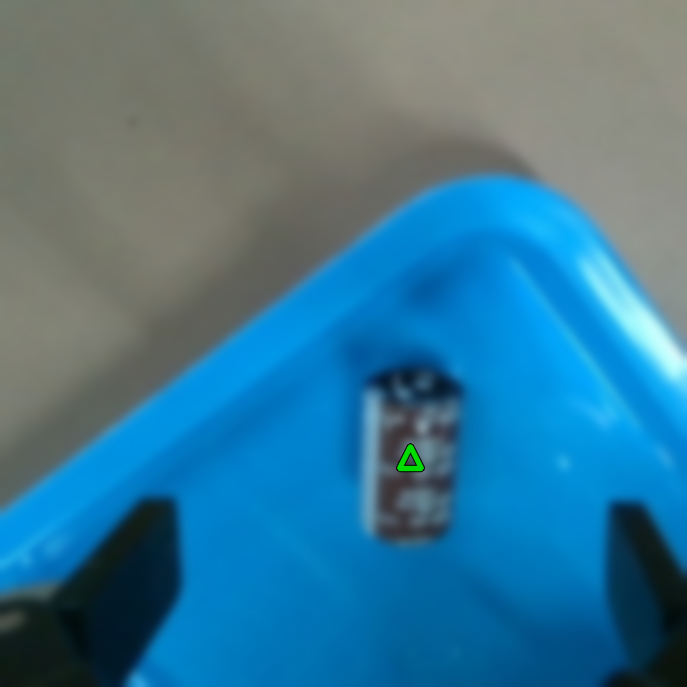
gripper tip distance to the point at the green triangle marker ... 4.4 cm
